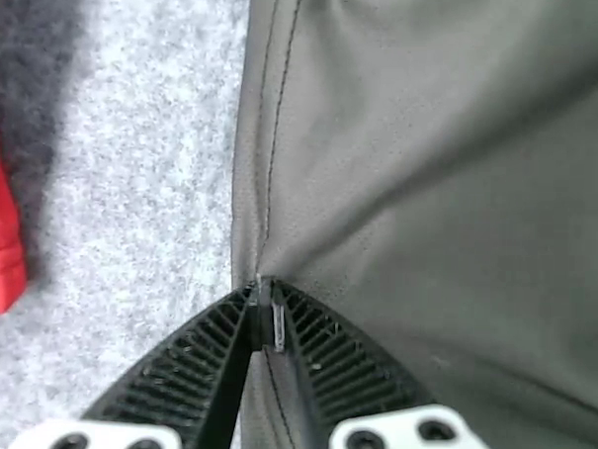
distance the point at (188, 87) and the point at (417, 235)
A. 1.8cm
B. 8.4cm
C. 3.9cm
B
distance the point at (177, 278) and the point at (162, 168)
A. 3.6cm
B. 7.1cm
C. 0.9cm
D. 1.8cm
A
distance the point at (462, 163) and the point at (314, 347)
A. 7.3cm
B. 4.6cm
A
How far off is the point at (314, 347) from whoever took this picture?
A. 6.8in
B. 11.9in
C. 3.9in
C
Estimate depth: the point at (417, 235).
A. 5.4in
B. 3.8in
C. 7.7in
A
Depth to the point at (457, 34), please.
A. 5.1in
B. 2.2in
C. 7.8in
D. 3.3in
A
